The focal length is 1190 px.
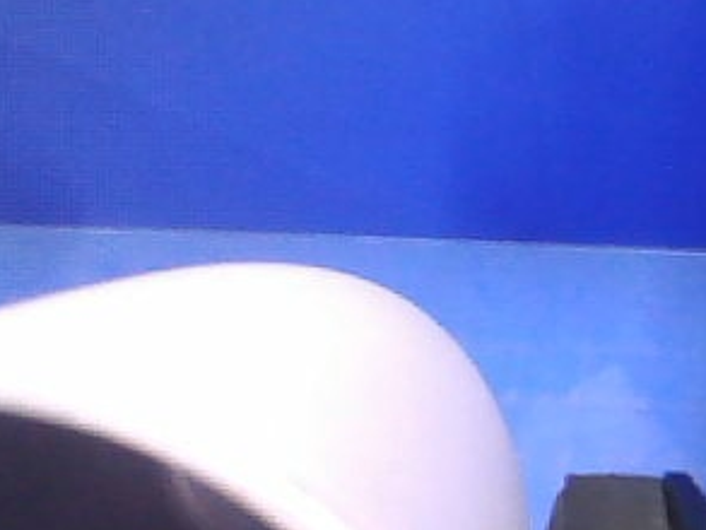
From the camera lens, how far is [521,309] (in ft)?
1.29

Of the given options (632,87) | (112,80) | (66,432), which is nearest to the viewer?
(66,432)

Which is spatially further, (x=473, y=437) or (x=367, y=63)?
(x=367, y=63)

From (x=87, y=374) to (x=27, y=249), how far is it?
1.282 feet

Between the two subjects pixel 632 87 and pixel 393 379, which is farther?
pixel 632 87

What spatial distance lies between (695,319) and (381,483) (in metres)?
0.30

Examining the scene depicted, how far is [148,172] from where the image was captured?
0.43m

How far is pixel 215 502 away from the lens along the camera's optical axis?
17.0 centimetres

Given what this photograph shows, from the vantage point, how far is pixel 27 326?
0.338 ft

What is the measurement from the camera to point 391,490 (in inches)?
3.55

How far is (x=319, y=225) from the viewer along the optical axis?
0.43 meters

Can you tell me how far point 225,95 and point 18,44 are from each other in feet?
0.22

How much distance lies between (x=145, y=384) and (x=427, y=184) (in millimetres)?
314

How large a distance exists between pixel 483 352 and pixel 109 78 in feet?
0.49

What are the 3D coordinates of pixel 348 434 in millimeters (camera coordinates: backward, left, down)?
(-94, 0, 13)

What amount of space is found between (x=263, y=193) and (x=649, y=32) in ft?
0.51

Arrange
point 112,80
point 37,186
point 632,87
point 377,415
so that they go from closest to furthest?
point 377,415 < point 632,87 < point 112,80 < point 37,186

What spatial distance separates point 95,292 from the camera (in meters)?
0.11

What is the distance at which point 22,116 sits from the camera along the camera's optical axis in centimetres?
43.0

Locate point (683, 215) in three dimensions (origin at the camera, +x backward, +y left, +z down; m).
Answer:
(-0.379, -0.107, -0.016)

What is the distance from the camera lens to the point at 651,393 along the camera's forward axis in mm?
360

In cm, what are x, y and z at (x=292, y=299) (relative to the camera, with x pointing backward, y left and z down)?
(-11.5, 0.6, 0.3)

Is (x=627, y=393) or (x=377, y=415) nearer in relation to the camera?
(x=377, y=415)
